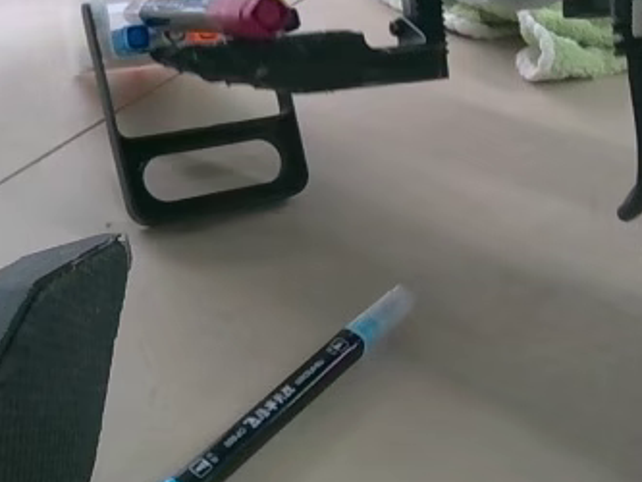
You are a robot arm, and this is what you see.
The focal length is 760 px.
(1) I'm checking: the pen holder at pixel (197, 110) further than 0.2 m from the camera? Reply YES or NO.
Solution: YES
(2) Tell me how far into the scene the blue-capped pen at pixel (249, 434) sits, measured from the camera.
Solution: approximately 0.225 m
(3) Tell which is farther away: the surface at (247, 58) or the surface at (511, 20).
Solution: the surface at (511, 20)
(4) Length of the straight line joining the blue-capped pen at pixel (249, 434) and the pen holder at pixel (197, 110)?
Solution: approximately 0.194 m
